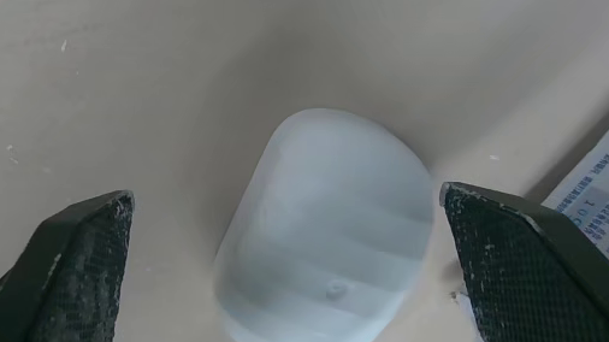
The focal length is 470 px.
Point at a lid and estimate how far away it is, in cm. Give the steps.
Position in the image: (327, 233)
Edges: (240, 203), (413, 284)
Size in pixels = √((413 − 240)² + (284 − 203)²) = 191 px
True size ≈ 4.0 cm
Depth = focal length × true size ÷ size in pixels = 470 × 4.0 ÷ 191 = 9.8 cm
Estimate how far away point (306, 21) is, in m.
0.098
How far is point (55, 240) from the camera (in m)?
0.070
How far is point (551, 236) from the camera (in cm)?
6.9
